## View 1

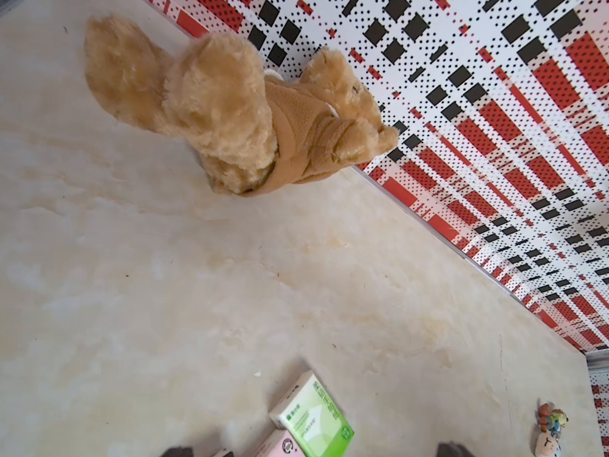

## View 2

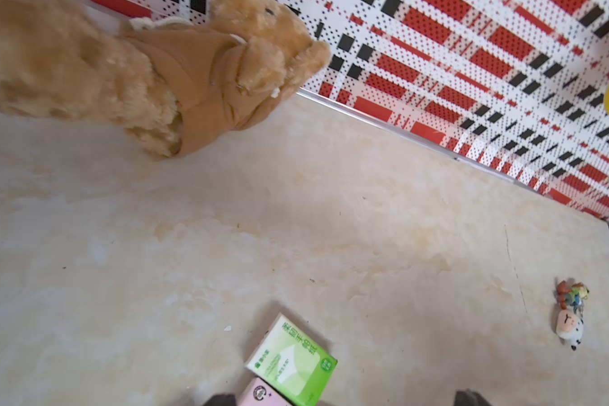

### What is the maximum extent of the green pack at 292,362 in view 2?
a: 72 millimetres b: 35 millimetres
a: 72 millimetres

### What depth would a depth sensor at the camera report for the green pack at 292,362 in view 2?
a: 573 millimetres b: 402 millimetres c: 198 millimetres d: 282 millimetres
d: 282 millimetres

